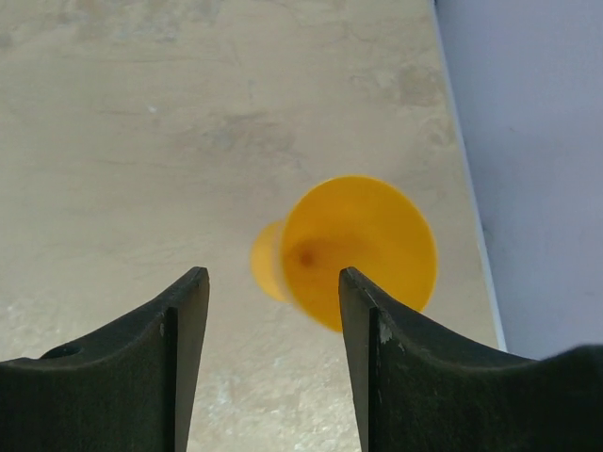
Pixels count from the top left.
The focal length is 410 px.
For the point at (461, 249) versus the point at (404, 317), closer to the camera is the point at (404, 317).
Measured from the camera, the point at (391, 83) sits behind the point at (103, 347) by 33.7cm.
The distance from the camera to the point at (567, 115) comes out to 34.0cm.
